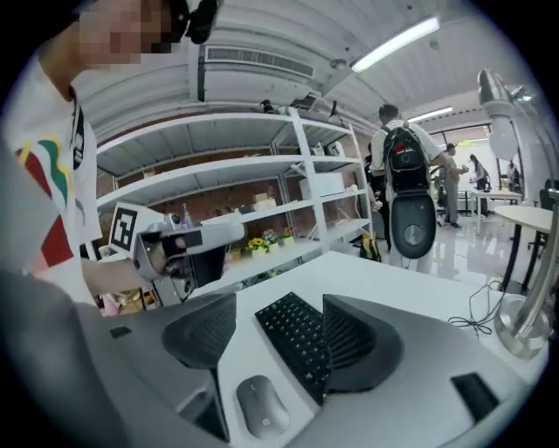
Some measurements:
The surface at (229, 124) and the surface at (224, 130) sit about 99 mm from each other.
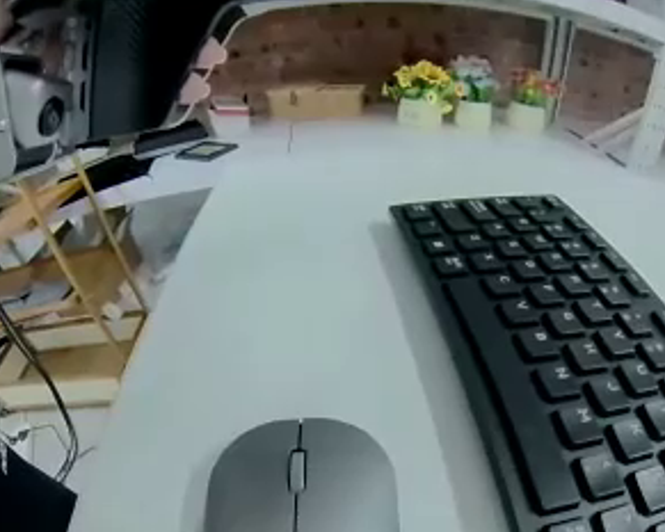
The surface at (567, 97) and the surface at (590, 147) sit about 495 mm from each other.
